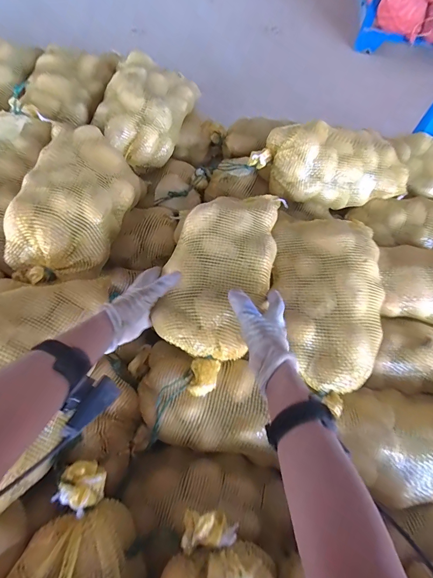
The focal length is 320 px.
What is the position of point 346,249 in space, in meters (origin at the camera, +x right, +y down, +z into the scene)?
(0.225, -0.068, 0.560)

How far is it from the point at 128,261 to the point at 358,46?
243.4 cm

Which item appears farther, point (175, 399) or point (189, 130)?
point (189, 130)

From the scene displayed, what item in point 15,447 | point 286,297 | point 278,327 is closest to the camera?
point 15,447

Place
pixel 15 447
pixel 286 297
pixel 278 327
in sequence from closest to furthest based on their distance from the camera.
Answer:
pixel 15 447 → pixel 278 327 → pixel 286 297

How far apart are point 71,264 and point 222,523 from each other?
0.450 metres

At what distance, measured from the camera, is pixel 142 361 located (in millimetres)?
596

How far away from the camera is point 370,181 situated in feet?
2.351

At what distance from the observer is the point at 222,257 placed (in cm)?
53.6

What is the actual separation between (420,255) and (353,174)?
0.732ft

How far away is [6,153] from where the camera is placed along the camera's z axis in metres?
0.608

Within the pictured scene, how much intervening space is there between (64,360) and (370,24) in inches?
107.84

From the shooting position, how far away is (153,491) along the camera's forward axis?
0.526 m

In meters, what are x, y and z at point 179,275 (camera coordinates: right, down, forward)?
(-0.057, -0.020, 0.494)

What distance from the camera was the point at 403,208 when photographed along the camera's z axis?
74.7cm

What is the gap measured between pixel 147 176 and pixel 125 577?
2.390 ft

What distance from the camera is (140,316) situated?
1.501ft

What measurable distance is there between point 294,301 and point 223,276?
5.42 inches

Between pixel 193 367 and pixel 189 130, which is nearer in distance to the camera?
pixel 193 367

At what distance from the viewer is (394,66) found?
2.205m

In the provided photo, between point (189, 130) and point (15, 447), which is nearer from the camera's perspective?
point (15, 447)

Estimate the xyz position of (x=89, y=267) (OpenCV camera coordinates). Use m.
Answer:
(-0.222, -0.038, 0.563)

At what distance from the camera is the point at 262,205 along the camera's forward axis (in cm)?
58.8
